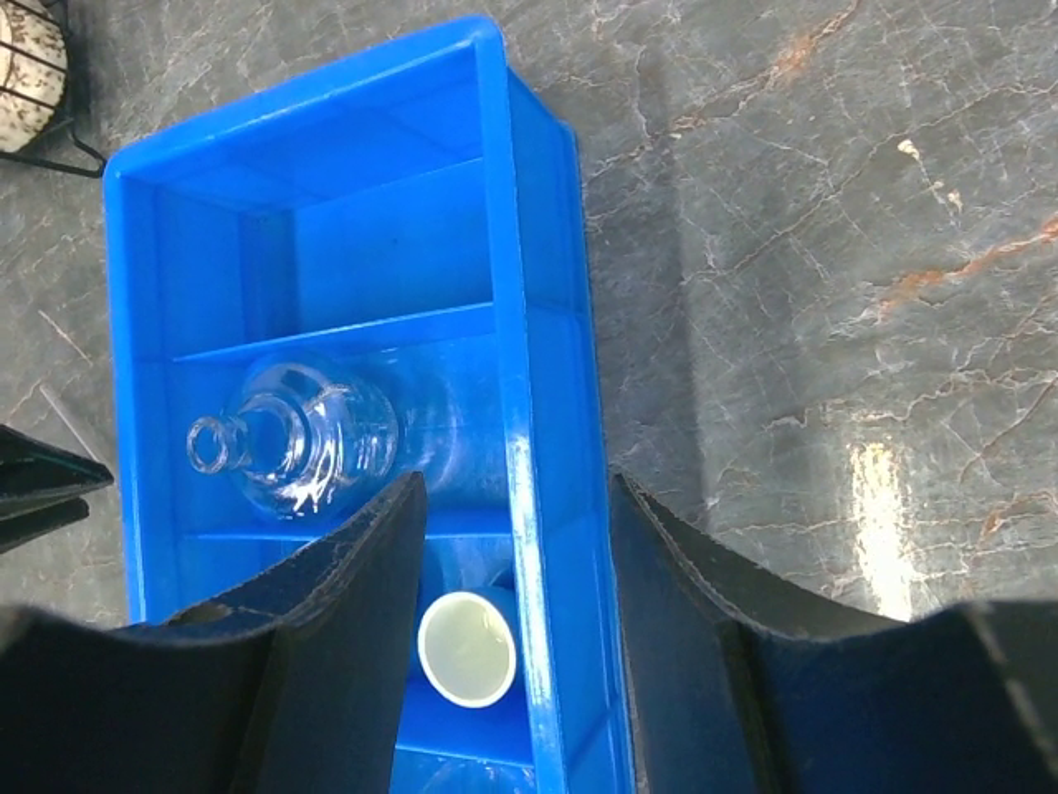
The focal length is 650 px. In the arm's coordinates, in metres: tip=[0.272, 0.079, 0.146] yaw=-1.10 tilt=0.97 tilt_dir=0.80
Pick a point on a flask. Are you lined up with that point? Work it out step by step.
Flask: pixel (290, 437)
Spot straight below the gripper: (655, 457)
Error right in the picture ≈ -0.135 m
Error up in the picture ≈ 0.009 m
Picture right, in the arm's axes = (cos(yaw), sin(yaw)) = (cos(-1.10), sin(-1.10)) = (0.454, -0.891)
Picture up, in the arm's axes = (-sin(yaw), cos(yaw)) = (0.891, 0.454)
Move = error right * picture right + error up * picture up = -0.135 * (0.454, -0.891) + 0.009 * (0.891, 0.454) = (-0.053, 0.124) m
New position = tip + move = (0.272, 0.079) + (-0.053, 0.124) = (0.219, 0.203) m
Length of the move = sqrt((-0.053)^2 + 0.124^2) = 0.135 m
Lined up (within 0.02 m)? 0.135 >= 0.02, so no
